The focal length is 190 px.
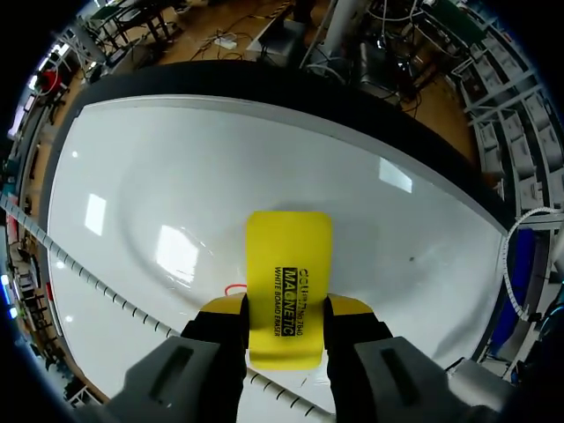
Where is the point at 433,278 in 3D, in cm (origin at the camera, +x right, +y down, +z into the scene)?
(15.6, 6.7, 14.4)

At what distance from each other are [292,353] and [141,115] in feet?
0.82

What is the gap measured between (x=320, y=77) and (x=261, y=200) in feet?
0.47

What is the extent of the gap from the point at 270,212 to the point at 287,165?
5.6cm

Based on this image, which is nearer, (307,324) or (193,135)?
(307,324)

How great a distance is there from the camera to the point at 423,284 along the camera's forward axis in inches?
5.60

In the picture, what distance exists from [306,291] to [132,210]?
0.520ft

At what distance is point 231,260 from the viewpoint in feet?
0.43

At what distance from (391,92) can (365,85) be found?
0.14 m

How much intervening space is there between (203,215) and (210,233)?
14 millimetres

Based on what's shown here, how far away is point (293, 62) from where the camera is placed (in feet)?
2.18

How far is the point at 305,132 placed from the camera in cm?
14.1

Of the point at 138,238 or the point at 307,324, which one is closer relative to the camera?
the point at 307,324

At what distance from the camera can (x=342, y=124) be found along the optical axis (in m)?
0.14

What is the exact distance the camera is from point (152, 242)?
12.5 centimetres

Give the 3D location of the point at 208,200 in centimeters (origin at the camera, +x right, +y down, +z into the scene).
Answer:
(-5.9, -1.2, 13.1)

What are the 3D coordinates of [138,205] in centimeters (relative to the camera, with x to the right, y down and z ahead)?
(-13.0, -0.9, 12.5)

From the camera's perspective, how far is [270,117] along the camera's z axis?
0.14m

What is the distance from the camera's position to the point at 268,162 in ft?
0.45

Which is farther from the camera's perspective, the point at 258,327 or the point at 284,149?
the point at 284,149

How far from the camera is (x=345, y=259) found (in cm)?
13.7
